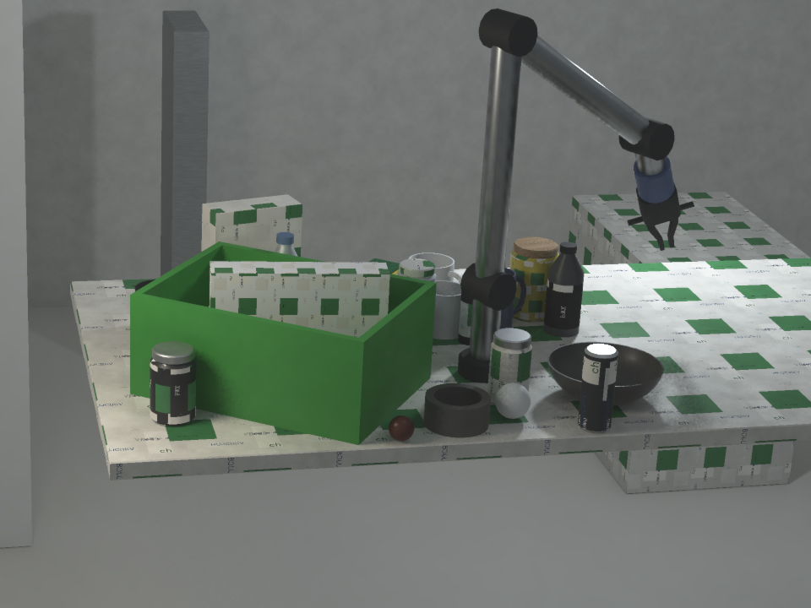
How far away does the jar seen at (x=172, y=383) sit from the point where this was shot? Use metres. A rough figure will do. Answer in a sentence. That's 2.9 meters.
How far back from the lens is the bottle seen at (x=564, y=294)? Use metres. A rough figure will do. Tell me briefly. Looks like 3.3 meters.
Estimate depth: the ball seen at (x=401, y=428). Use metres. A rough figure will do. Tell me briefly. Approximately 2.9 meters.
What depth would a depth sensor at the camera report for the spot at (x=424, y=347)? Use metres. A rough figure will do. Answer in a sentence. Its depth is about 3.1 meters.
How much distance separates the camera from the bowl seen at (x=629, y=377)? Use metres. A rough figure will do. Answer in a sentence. The bowl seen at (x=629, y=377) sits about 3.1 meters away.
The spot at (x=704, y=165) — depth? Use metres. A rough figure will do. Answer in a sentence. It's roughly 6.0 meters from the lens.
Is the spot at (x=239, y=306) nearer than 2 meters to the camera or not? no
